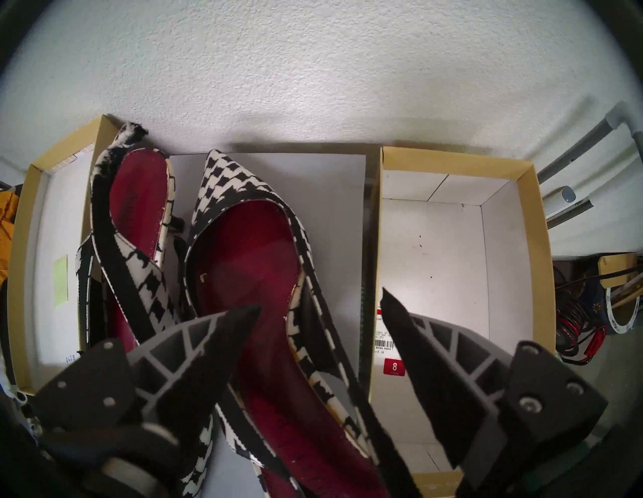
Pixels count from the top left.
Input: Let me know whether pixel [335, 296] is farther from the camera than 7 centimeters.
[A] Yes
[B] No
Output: A
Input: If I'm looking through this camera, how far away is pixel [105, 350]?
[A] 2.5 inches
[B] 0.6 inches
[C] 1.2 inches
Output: A
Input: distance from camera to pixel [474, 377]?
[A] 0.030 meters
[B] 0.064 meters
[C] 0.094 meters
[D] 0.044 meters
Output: B
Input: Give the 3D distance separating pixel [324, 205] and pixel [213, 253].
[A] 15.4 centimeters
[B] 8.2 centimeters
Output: B
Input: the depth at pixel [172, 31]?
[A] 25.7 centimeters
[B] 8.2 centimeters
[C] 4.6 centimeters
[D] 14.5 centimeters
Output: D
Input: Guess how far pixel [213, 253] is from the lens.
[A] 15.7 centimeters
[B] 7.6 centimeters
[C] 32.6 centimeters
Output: A
